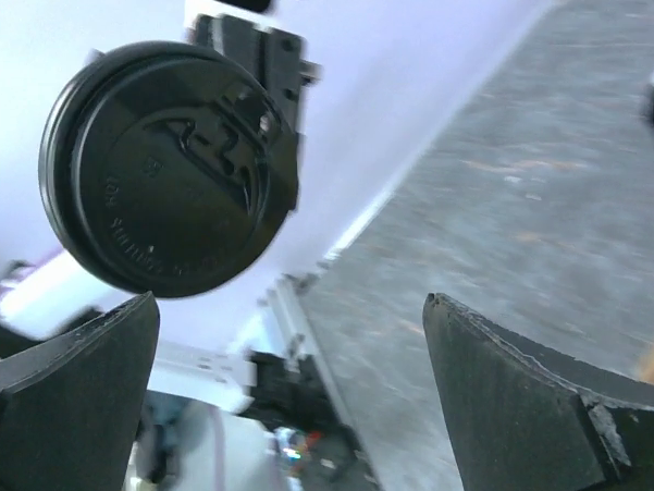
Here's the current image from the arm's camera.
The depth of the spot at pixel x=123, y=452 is 11.5 cm.
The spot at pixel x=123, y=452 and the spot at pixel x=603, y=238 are 53.8 cm apart.
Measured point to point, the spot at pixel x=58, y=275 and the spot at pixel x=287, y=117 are 29.1 cm apart.
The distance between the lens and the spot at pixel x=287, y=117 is 24.2 cm.
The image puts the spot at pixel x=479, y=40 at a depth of 81.4 cm.
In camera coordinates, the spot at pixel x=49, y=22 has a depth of 59.9 cm.
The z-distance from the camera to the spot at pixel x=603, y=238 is 52.2 cm.
